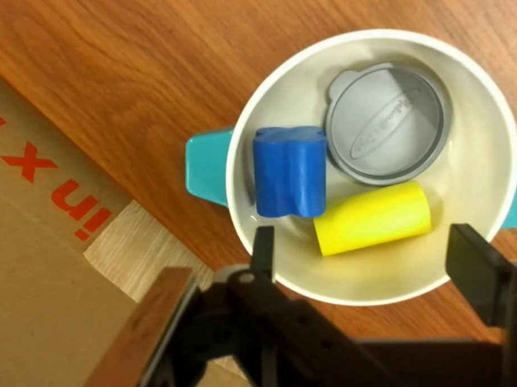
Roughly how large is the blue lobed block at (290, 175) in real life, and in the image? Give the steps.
True size ≈ 4.5 cm
Edges: (290, 127), (290, 215)
Apparent size = 215 - 127 = 88 px
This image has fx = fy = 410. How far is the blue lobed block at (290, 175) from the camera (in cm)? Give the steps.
Depth = focal length × true size / apparent size = 410 × 4.5 / 88 = 21.0 cm
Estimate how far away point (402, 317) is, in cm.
28.1
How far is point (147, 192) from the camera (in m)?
0.250
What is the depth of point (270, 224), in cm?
23.3
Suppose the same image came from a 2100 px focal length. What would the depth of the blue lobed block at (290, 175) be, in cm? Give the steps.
Depth = focal length × true size / apparent size = 2100 × 4.5 / 88 = 107.4 cm
